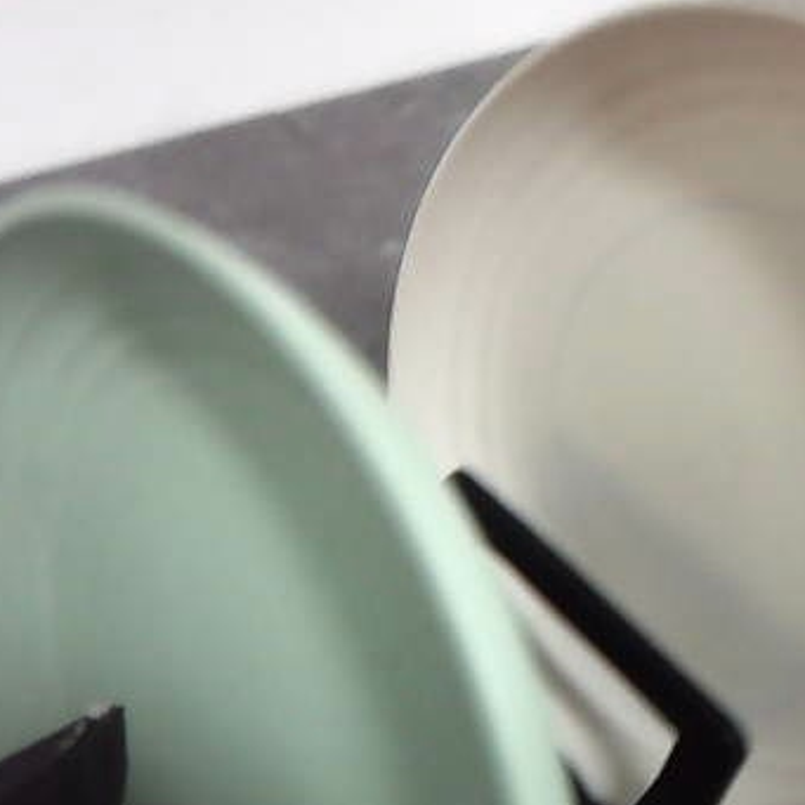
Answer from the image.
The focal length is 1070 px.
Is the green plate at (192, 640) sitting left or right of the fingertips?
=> In this image, the green plate at (192, 640) sits on the gripper's left.
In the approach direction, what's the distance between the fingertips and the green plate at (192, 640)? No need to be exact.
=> The green plate at (192, 640) lies ahead of the gripper tips, along the gripper axis, by 3 in.
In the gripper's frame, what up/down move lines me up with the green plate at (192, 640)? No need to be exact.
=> In the tool frame, the vertical correction needed to align with the green plate at (192, 640) is 1 in down.
